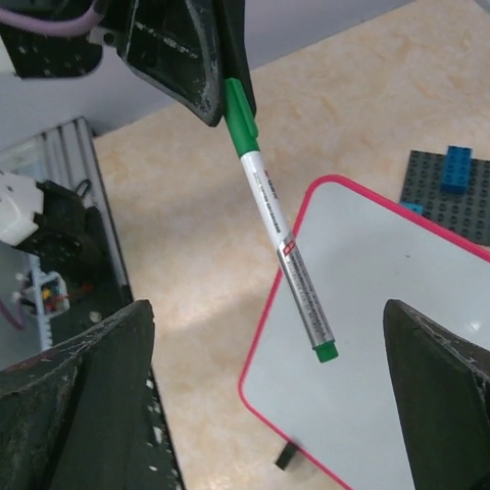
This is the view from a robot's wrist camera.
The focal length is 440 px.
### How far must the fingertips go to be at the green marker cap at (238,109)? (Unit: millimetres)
104 millimetres away.

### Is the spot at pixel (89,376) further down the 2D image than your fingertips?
Yes.

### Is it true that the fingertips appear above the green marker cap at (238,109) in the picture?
No.

